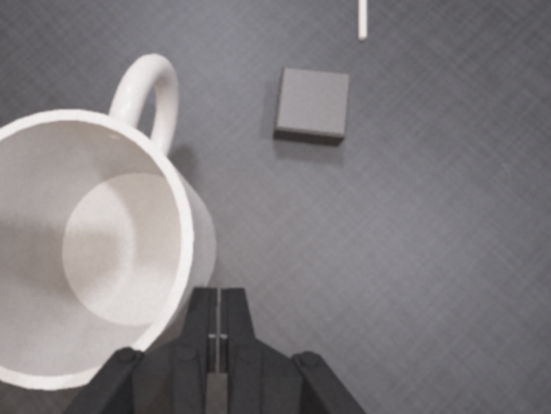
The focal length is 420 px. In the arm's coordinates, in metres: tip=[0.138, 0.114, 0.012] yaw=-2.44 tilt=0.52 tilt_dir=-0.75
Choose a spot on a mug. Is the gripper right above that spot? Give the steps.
Mug: at (69, 238)
Spot straight below the gripper: (227, 289)
Gap right in the image ≈ -0.078 m
Gap up in the image ≈ 0.022 m
Image right, in the arm's axes = (cos(yaw), sin(yaw)) = (cos(-2.44), sin(-2.44)) = (-0.764, -0.645)
Image up, in the arm's axes = (-sin(yaw), cos(yaw)) = (0.645, -0.764)
Move = gap right × image right + gap up × image up = -0.078 × (-0.764, -0.645) + 0.022 × (0.645, -0.764) = (0.074, 0.034) m
New position = tip + move = (0.138, 0.114) + (0.074, 0.034) = (0.212, 0.148) m
Distance to move = √(0.074² + 0.034²) = 0.081 m
Lined up (within 0.02 m)? 0.081 ≥ 0.02, so no
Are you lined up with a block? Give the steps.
Block: at (312, 106)
Spot straight below the gripper: (227, 289)
Gap right in the image ≈ 0.039 m
Gap up in the image ≈ 0.085 m
Image right, in the arm's axes = (cos(yaw), sin(yaw)) = (cos(-2.44), sin(-2.44)) = (-0.764, -0.645)
Image up, in the arm's axes = (-sin(yaw), cos(yaw)) = (0.645, -0.764)
Move = gap right × image right + gap up × image up = 0.039 × (-0.764, -0.645) + 0.085 × (0.645, -0.764) = (0.025, -0.090) m
New position = tip + move = (0.138, 0.114) + (0.025, -0.090) = (0.163, 0.024) m
Distance to move = √(0.025² + (-0.090)²) = 0.093 m
Lined up (within 0.02 m)? 0.093 ≥ 0.02, so no
